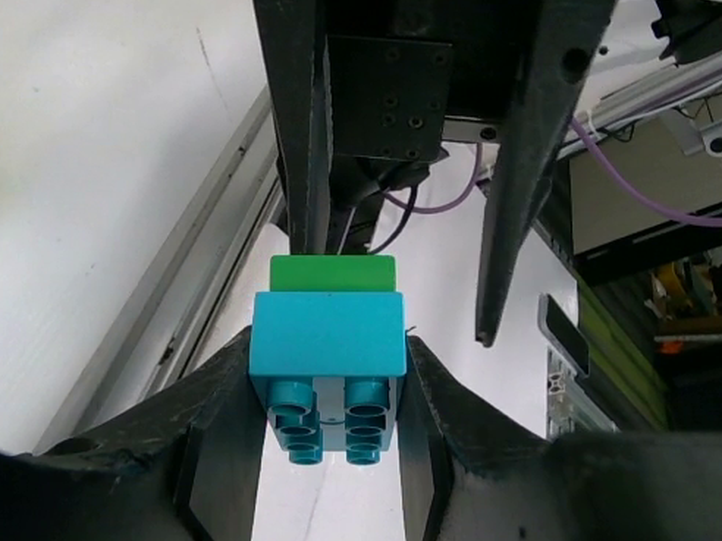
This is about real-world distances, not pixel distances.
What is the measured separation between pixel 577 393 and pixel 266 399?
0.84 meters

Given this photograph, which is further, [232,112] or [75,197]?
[232,112]

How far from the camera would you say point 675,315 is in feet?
15.21

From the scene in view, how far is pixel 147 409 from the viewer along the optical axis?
0.295ft

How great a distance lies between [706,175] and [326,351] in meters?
3.91

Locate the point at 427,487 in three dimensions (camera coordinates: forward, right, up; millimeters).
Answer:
(77, 9, -29)

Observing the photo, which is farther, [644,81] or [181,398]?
[644,81]

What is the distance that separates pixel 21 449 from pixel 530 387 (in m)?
0.65

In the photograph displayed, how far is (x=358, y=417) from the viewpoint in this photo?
134mm

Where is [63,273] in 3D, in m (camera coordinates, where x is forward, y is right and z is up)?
(0.383, -0.200, -0.002)

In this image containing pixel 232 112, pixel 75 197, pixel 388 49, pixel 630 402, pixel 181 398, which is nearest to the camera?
pixel 181 398

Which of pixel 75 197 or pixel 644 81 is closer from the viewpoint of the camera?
pixel 75 197

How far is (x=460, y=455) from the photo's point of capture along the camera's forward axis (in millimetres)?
70

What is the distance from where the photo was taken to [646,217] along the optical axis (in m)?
3.57

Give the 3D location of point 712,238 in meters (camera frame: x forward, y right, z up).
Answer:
(3.415, 2.086, 0.191)

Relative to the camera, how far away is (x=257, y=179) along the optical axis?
56.8 centimetres

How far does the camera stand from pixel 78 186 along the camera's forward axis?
411mm

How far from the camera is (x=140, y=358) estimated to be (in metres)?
0.41

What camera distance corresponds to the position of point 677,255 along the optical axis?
356.1cm

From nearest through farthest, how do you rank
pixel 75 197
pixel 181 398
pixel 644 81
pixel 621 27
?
pixel 181 398 < pixel 75 197 < pixel 621 27 < pixel 644 81

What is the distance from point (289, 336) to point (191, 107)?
45.0 cm

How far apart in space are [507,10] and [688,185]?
12.562 ft

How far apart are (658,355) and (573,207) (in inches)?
57.05
